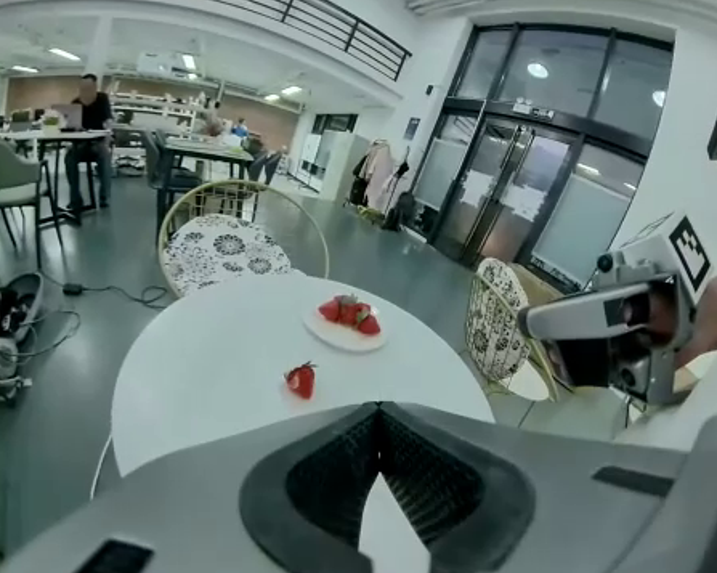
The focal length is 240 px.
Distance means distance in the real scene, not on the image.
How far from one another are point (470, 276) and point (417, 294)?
1.53 m

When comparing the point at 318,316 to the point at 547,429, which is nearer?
the point at 318,316

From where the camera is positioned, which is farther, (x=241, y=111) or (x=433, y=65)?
(x=241, y=111)

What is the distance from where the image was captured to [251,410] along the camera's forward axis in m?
0.23

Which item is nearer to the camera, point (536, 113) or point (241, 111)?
point (536, 113)

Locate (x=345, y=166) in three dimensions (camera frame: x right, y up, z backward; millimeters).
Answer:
(-276, 2438, -4618)

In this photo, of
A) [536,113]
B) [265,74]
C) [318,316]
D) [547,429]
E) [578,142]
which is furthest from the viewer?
[265,74]

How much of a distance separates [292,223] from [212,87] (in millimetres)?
2887

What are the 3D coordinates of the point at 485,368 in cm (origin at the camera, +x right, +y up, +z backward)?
(41.9, -27.4, -72.5)

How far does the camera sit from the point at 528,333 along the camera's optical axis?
0.16 m

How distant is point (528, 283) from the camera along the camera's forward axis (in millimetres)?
2475

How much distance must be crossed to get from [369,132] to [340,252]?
11.970 ft

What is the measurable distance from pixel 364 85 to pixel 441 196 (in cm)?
260.5

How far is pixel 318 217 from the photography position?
3.78 meters

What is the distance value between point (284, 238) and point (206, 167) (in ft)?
7.95

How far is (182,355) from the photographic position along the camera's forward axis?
24.8cm

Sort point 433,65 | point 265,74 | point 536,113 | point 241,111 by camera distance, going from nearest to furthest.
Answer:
1. point 536,113
2. point 433,65
3. point 265,74
4. point 241,111

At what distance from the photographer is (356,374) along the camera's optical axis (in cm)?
31.8

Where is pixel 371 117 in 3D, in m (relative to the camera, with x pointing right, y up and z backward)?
(0.250, 3.771, -4.780)

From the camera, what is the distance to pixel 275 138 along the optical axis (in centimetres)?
543.2

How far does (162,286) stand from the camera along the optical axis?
1.29 meters

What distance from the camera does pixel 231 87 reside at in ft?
13.79

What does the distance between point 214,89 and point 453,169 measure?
4.27 meters
